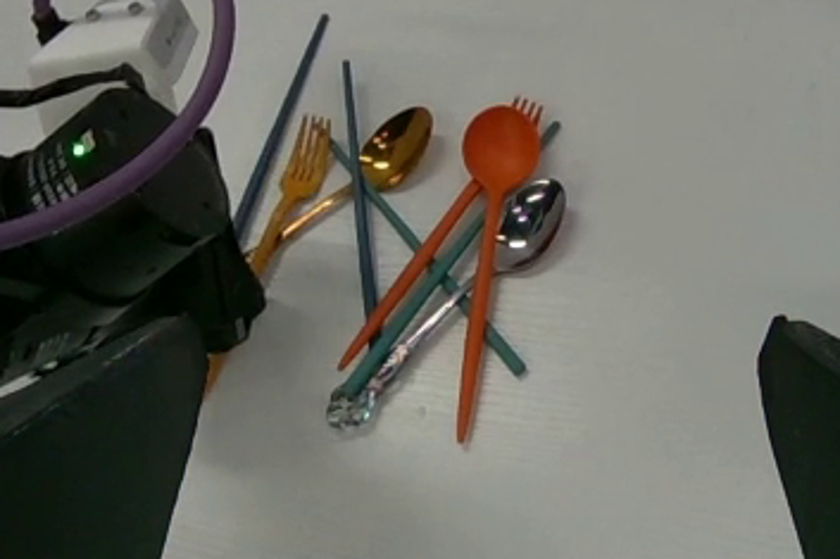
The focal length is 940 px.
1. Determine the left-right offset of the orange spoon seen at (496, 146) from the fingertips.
right by 0.009 meters
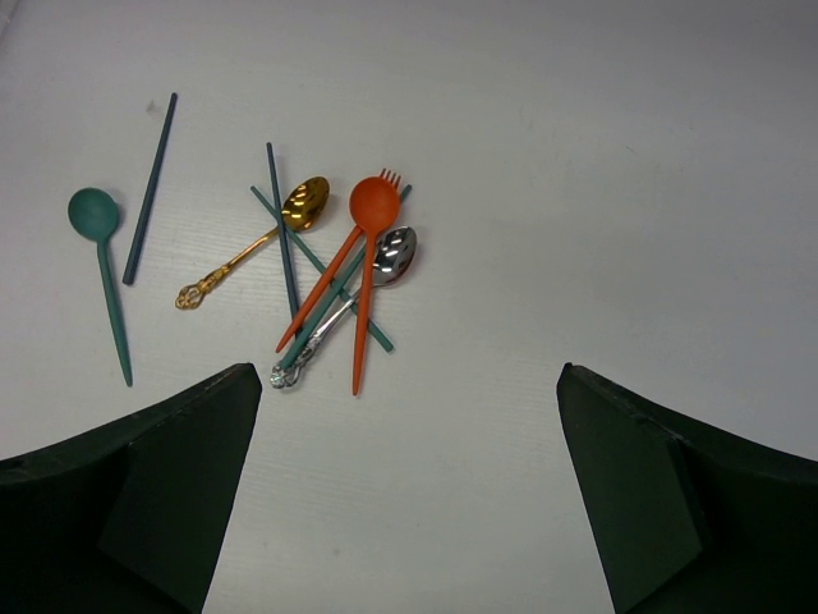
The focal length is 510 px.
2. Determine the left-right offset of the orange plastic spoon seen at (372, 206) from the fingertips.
left by 0.028 meters
